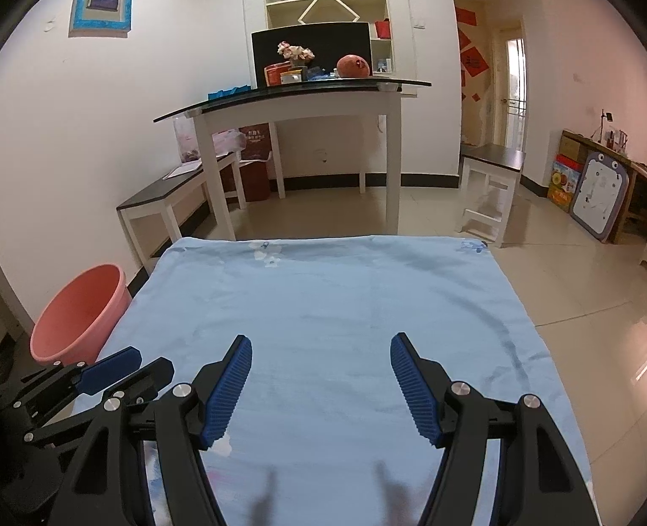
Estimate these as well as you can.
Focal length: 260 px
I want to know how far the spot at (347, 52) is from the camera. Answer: About 118.0 cm
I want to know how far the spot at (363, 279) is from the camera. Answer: About 31.4 cm
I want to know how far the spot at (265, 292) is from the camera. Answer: About 30.9 cm
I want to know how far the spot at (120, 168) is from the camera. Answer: About 89.2 cm
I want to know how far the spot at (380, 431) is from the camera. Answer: About 16.3 cm
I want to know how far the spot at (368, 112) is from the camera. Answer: About 66.2 cm
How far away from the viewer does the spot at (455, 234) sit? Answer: About 132.5 cm
